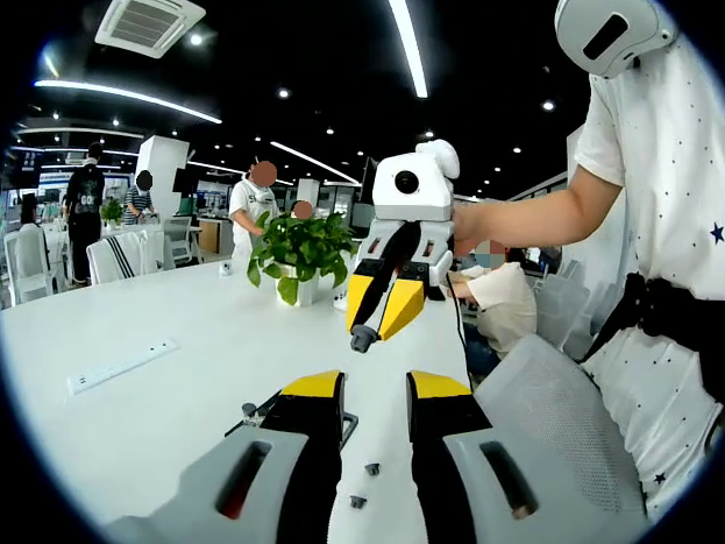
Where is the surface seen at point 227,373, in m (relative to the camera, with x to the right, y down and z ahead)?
(-0.245, 0.185, 0.368)

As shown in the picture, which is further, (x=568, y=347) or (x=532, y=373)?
(x=568, y=347)

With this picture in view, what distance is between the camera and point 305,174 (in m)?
5.530

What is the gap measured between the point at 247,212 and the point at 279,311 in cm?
104.3

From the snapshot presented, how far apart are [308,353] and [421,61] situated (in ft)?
7.952

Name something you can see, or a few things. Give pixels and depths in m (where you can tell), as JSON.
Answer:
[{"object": "plant", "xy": [293, 252], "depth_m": 0.685}, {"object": "vise", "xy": [250, 411], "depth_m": 0.232}, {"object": "worktop", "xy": [161, 402]}, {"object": "power strip", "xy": [118, 368]}]

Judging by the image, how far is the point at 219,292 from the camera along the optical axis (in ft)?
2.430

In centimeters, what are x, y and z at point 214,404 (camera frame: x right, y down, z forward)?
(-22.8, 20.5, 28.4)

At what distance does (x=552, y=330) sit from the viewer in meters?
1.075

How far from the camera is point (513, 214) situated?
27.0 centimetres

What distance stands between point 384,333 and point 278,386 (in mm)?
307

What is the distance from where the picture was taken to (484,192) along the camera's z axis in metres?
5.542

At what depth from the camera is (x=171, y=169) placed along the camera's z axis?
12.114 feet

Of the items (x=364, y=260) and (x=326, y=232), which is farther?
(x=326, y=232)

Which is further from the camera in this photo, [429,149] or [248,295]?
[248,295]

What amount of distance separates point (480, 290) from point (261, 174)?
1508 millimetres

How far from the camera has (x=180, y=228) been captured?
2380mm

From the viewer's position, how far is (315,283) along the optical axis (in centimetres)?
77.0
